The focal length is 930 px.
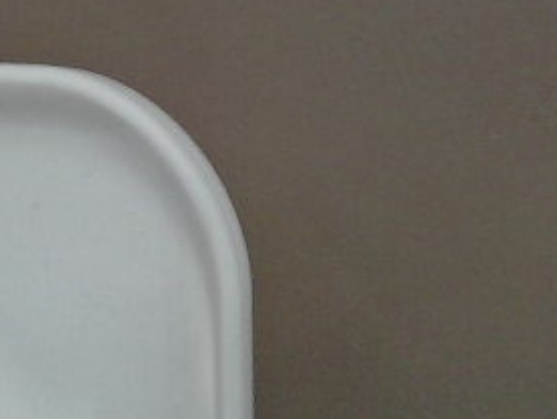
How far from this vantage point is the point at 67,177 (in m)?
0.184

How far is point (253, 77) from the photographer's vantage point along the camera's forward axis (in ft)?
0.699

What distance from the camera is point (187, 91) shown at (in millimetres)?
217

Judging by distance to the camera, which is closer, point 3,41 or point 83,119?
point 83,119

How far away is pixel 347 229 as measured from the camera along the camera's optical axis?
21.7 cm

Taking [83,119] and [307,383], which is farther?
[307,383]

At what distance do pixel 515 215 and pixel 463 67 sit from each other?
3.4 centimetres

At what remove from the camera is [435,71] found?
0.206 metres

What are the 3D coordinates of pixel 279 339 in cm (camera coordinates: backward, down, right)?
(-22.5, 3.1, 0.0)

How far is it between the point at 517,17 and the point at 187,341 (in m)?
0.097

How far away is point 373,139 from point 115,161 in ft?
0.203

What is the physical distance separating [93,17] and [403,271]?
0.094 m

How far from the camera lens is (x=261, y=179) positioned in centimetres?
21.8

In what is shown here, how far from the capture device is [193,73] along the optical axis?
0.707ft

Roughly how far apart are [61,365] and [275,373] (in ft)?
0.185

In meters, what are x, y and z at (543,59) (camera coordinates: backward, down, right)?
(-0.201, -0.032, 0.055)

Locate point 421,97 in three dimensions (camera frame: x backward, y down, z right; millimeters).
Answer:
(-207, -25, 31)

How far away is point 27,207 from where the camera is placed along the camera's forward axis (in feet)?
0.615

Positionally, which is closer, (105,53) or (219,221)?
(219,221)

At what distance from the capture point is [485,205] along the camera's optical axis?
0.211 metres

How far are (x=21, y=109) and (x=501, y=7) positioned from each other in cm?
10.3

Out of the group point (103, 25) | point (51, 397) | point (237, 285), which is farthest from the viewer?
point (103, 25)

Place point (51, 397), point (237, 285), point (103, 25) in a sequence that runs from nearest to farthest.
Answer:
point (237, 285) → point (51, 397) → point (103, 25)
